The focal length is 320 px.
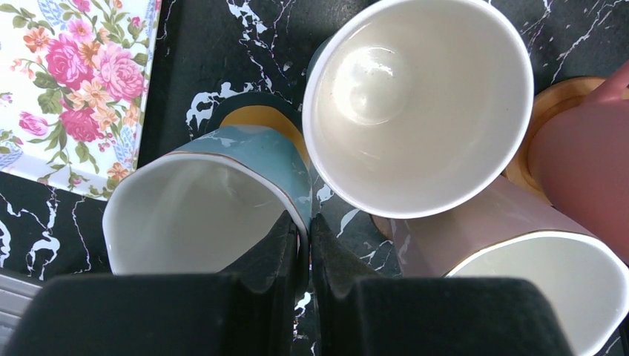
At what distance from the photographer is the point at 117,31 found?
0.648 feet

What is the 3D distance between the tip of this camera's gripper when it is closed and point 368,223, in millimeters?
114

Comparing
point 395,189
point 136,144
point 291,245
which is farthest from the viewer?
point 136,144

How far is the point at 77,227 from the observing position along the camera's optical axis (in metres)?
0.260

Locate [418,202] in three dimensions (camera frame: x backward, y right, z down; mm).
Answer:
(-132, 45, 9)

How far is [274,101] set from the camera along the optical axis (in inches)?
8.49

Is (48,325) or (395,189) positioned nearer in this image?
(48,325)

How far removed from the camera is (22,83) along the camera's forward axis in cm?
21.2

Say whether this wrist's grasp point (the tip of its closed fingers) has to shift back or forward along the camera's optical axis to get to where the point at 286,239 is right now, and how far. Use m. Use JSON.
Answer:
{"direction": "back", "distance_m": 0.042}

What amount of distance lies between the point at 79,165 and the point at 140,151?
0.048 metres

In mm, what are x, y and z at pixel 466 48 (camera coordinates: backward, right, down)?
(-128, 64, -53)

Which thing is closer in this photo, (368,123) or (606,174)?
(606,174)

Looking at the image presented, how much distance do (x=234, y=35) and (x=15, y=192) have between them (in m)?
0.214

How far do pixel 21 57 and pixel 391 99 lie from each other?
0.240 metres

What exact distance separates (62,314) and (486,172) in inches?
5.21

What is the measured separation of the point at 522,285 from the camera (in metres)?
0.034

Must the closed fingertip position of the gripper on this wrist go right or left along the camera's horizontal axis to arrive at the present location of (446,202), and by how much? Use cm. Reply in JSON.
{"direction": "right", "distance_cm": 5.7}

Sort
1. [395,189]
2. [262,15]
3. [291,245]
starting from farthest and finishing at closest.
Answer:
[262,15]
[395,189]
[291,245]

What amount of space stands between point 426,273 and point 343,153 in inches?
2.65

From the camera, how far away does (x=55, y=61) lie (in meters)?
0.206

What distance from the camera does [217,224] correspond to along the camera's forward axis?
0.598 ft

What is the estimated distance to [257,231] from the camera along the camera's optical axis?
18.7 centimetres

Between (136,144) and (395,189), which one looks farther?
(136,144)

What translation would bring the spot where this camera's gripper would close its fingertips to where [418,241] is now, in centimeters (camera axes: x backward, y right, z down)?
(-0.2, 5.4, 1.1)

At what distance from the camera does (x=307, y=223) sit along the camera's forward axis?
124 mm

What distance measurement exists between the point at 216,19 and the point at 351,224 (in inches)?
6.72

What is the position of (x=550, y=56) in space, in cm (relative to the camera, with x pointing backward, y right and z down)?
(-20.0, 15.3, -7.9)
